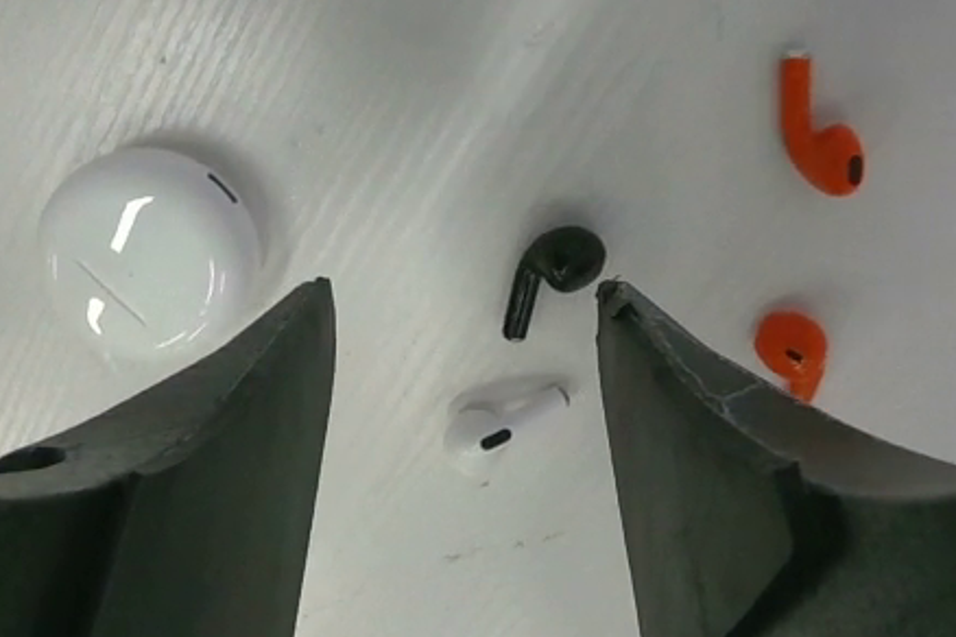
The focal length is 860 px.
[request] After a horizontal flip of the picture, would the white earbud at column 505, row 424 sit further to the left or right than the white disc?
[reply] left
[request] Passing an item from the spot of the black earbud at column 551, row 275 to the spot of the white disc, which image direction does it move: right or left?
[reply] left
